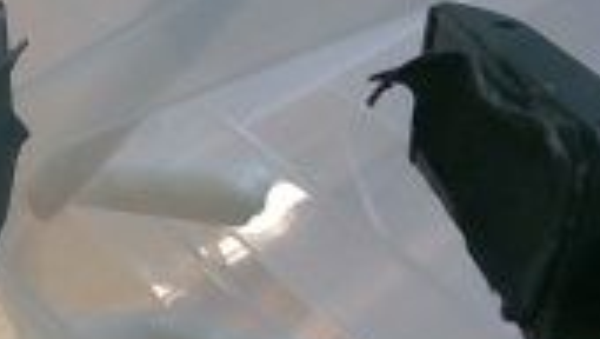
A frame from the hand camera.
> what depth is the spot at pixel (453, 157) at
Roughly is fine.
about 0.11m
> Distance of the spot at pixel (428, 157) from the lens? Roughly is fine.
about 0.11m
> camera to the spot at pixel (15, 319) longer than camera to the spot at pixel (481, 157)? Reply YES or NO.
YES
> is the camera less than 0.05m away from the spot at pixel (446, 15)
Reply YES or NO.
NO
